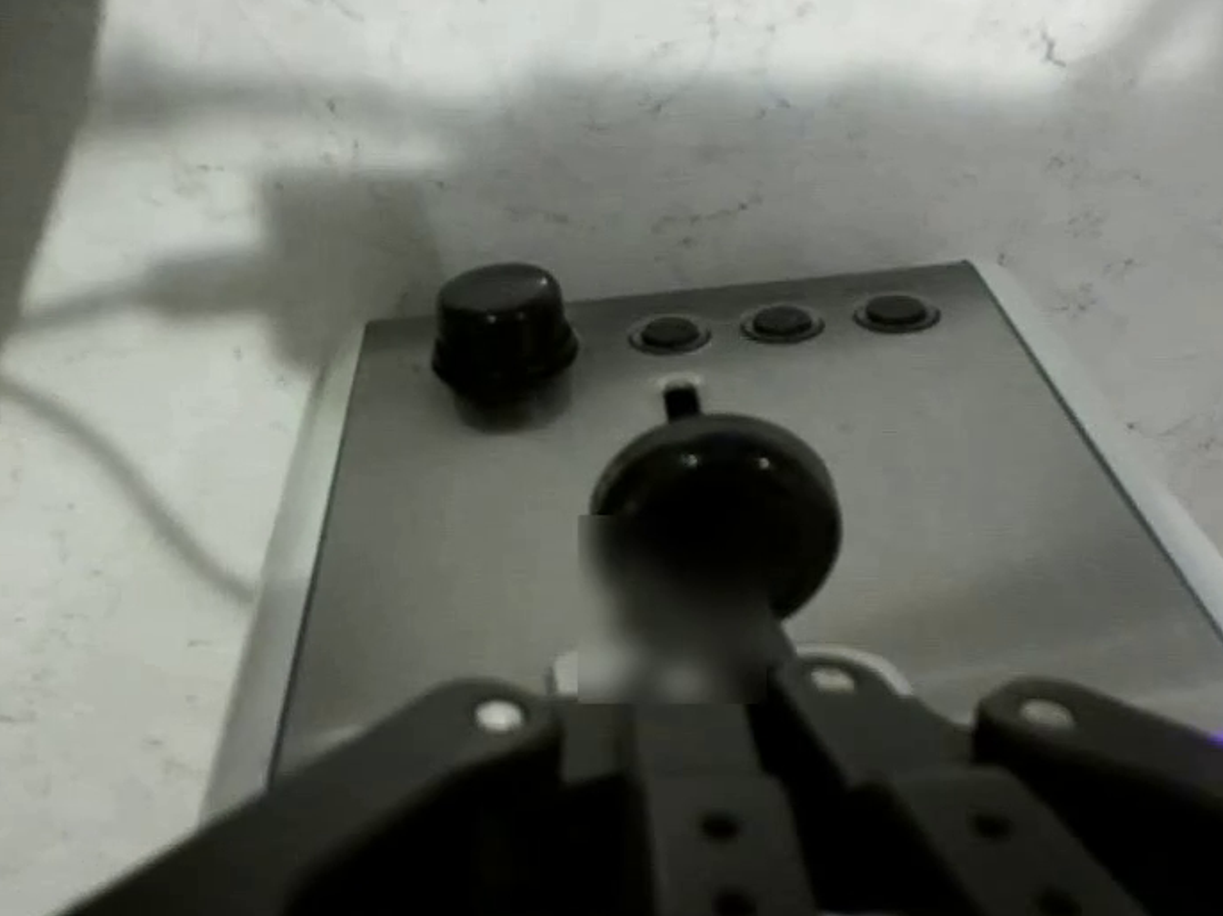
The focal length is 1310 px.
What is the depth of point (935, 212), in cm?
29.5
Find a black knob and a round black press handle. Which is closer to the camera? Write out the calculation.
Black knob: pixel (503, 330), depth ≈ 25.0 cm
Round black press handle: pixel (728, 485), depth ≈ 16.7 cm
Compare the depths: 16.7 < 25.0
Answer: round black press handle
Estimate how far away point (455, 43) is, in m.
0.279
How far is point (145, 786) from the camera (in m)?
0.411
